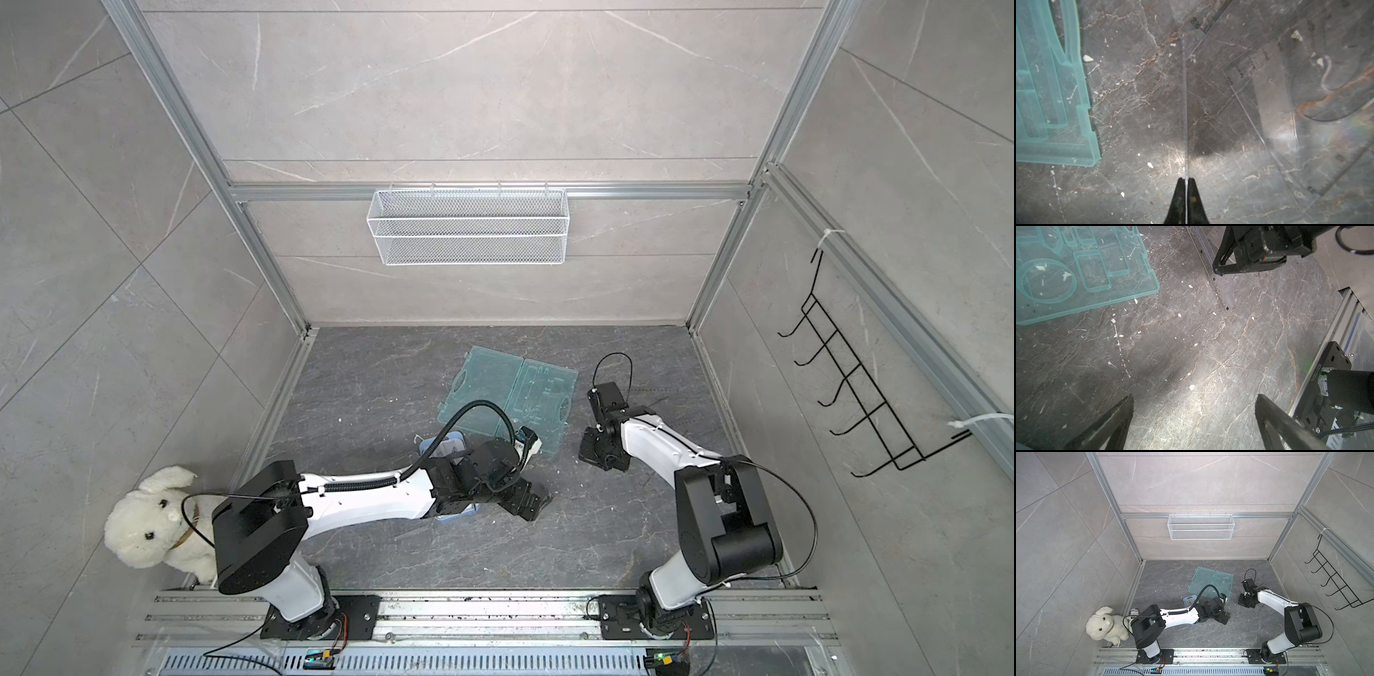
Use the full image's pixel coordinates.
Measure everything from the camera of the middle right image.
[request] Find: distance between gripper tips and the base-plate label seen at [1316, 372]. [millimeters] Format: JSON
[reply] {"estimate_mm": 290}
